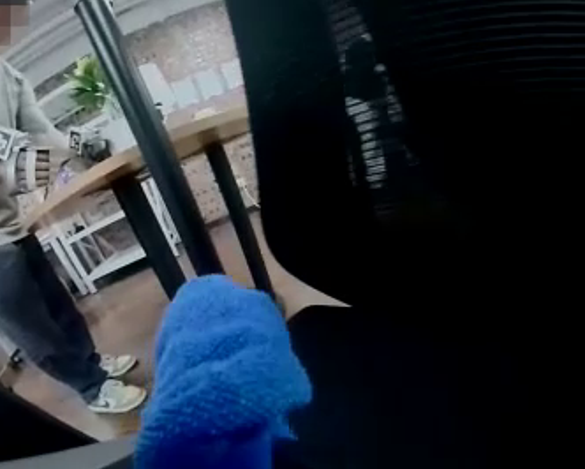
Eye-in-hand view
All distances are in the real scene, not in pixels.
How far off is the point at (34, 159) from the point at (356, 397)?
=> Looks like 689 mm.
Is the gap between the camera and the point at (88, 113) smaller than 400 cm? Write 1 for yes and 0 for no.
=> 1
